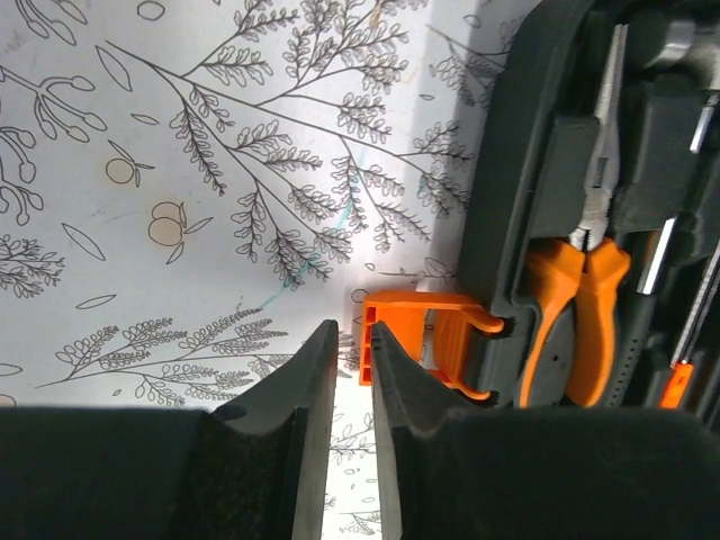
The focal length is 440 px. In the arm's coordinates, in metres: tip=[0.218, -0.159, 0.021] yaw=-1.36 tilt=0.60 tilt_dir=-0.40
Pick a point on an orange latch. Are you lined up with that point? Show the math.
Orange latch: pixel (403, 309)
Spot straight below the gripper: (339, 313)
Error right in the image ≈ 0.023 m
Error up in the image ≈ 0.000 m
Image right, in the arm's axes = (cos(yaw), sin(yaw)) = (cos(-1.36), sin(-1.36)) = (0.209, -0.978)
Image up, in the arm's axes = (-sin(yaw), cos(yaw)) = (0.978, 0.209)
Move = error right × image right + error up × image up = 0.023 × (0.209, -0.978) + 0.000 × (0.978, 0.209) = (0.005, -0.022) m
Goal = tip + move = (0.218, -0.159) + (0.005, -0.022) = (0.223, -0.181) m
Distance to move = √(0.005² + (-0.022)²) = 0.023 m
Lined up (within 0.02 m)? 0.023 ≥ 0.02, so no
